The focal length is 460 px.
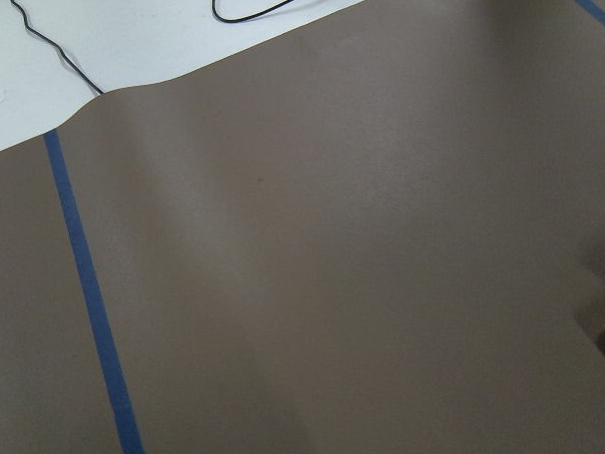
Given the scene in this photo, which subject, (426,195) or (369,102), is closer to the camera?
(426,195)

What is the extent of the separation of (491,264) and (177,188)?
199mm

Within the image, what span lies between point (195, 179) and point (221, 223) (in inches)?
1.56

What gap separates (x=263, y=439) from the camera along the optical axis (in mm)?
228

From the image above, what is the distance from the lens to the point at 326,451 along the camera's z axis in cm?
22.3

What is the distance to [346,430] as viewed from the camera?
0.744ft

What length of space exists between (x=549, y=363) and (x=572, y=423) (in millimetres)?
28

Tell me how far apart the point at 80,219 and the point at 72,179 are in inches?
1.36

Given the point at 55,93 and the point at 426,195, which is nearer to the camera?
the point at 426,195

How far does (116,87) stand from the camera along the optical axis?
0.50 m

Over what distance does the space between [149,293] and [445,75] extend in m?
0.25

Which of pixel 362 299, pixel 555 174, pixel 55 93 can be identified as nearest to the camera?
pixel 362 299

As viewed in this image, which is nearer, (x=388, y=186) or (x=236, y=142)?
(x=388, y=186)

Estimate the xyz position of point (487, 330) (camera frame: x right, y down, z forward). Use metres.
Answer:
(0.097, 0.054, 0.243)

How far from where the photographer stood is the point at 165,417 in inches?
9.35

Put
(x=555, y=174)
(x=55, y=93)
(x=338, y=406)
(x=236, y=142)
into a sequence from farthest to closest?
(x=55, y=93)
(x=236, y=142)
(x=555, y=174)
(x=338, y=406)

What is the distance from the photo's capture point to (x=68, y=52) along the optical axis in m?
0.54

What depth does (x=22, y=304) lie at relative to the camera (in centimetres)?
27.5

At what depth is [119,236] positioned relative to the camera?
11.47 inches

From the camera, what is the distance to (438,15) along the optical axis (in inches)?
14.04

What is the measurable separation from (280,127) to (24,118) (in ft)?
1.10

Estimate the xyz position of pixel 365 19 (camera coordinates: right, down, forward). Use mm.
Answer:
(49, -161, 363)

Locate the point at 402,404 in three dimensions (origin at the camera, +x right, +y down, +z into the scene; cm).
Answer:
(5.0, 8.8, 23.0)
